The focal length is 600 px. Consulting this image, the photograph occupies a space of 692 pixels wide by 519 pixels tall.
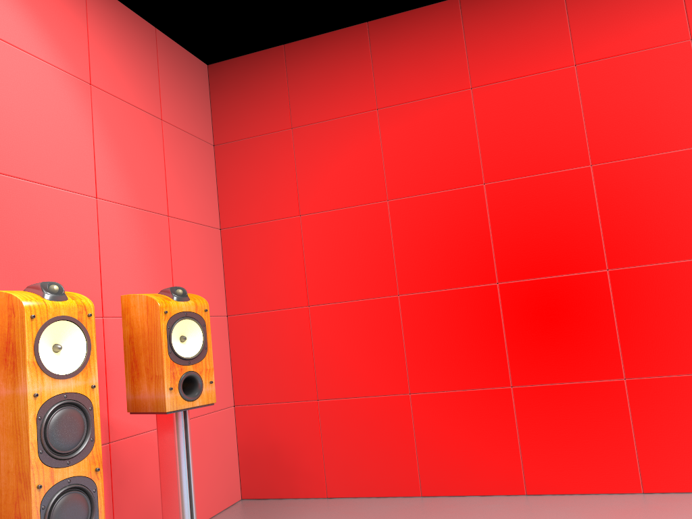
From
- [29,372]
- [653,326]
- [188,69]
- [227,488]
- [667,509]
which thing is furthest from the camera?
[188,69]

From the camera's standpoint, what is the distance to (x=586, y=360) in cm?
277

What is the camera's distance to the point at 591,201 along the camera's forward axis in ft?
9.25

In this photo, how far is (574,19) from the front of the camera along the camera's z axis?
2.91 m

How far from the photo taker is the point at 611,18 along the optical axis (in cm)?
286

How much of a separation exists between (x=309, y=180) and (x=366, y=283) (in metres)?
0.66

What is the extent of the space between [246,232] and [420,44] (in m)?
1.39

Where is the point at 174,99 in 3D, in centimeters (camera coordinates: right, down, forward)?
(-91, -85, 317)

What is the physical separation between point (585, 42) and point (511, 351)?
1.53m

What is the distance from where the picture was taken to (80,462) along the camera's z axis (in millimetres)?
1536

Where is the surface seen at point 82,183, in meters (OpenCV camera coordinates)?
(-1.07, -0.31, 2.43)

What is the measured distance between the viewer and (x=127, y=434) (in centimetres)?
248

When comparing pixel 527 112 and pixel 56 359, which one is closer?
pixel 56 359

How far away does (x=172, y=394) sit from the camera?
6.41 feet

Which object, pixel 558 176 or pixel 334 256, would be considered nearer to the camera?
pixel 558 176

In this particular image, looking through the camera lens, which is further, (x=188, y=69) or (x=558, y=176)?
(x=188, y=69)

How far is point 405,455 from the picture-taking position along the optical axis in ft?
9.83

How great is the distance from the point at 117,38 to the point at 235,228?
3.75 ft

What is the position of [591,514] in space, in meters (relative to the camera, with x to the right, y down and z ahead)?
(1.01, 1.04, 2.45)

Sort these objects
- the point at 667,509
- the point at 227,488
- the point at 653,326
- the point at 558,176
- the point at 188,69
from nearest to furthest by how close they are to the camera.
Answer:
the point at 667,509
the point at 653,326
the point at 558,176
the point at 227,488
the point at 188,69

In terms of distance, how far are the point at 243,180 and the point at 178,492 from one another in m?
1.89

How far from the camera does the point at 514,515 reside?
2.54m

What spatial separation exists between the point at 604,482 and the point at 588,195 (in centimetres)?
131
